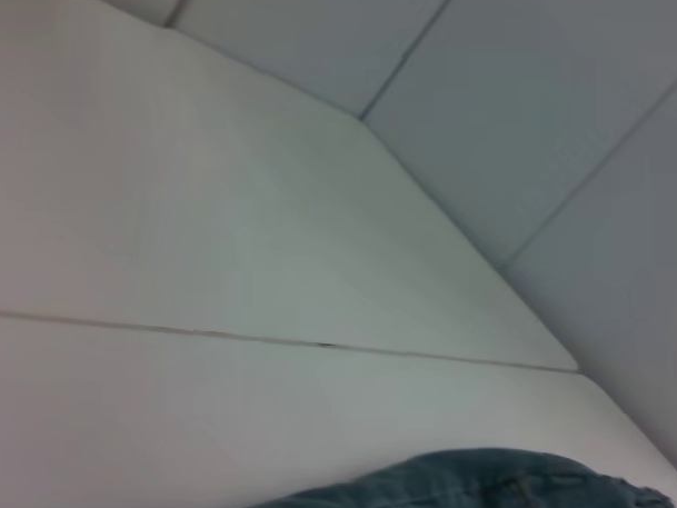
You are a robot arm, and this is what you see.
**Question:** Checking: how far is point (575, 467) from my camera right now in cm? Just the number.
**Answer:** 42.3

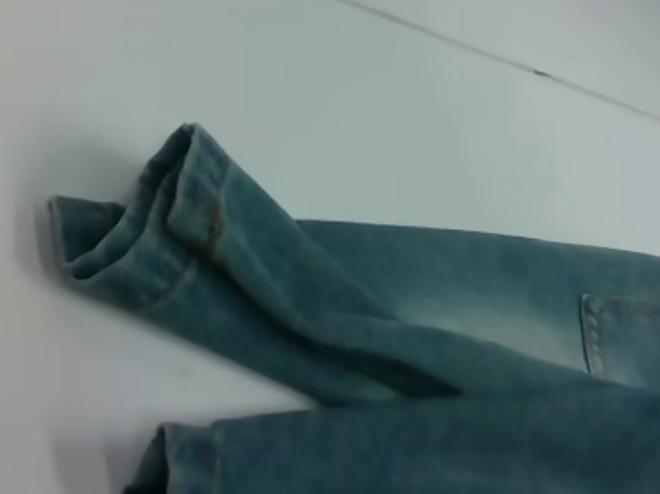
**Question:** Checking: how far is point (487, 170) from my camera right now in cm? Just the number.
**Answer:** 52.2

